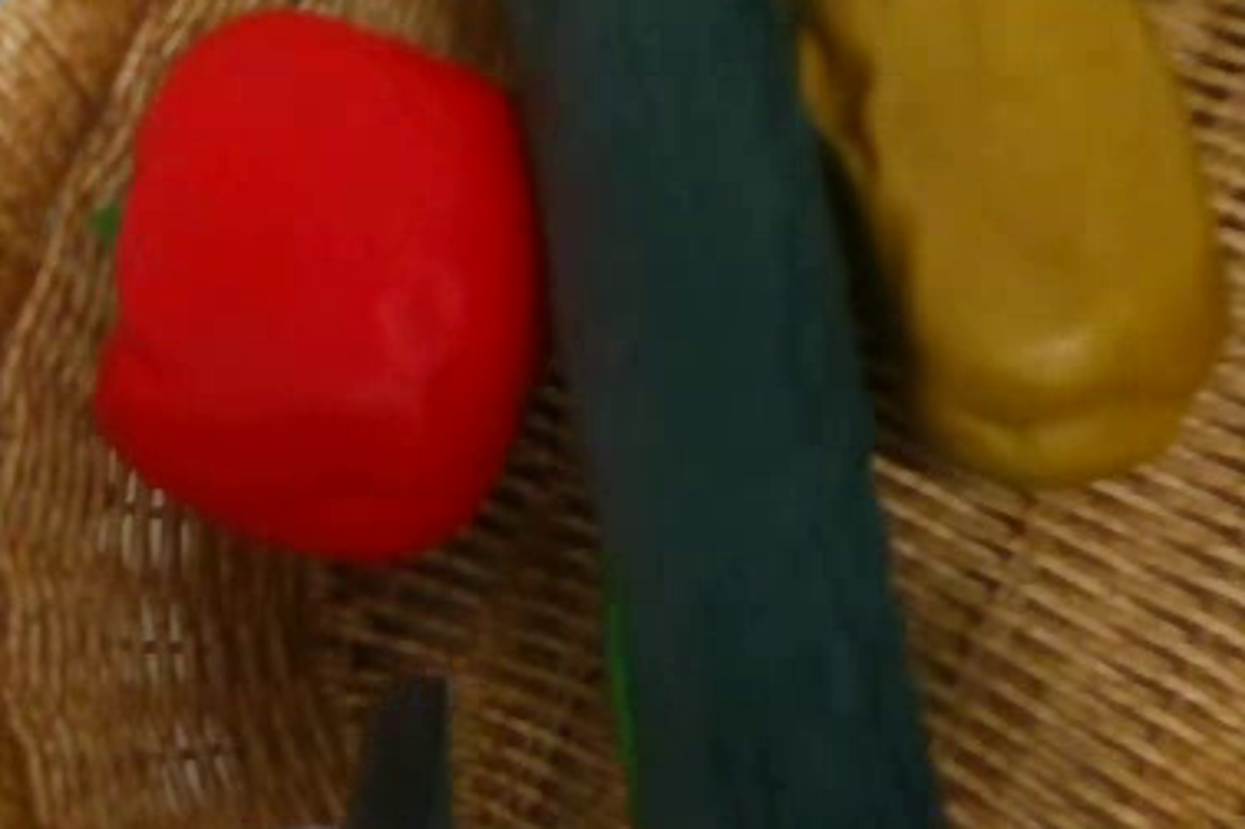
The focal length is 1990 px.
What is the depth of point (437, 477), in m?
0.287
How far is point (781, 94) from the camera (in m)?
0.265
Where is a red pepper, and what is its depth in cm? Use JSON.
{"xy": [328, 285], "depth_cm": 27.5}
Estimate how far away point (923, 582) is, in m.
0.321
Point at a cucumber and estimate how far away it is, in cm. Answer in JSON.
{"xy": [705, 431], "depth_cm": 24.4}
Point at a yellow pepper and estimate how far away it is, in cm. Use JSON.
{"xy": [1018, 199], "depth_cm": 28.1}
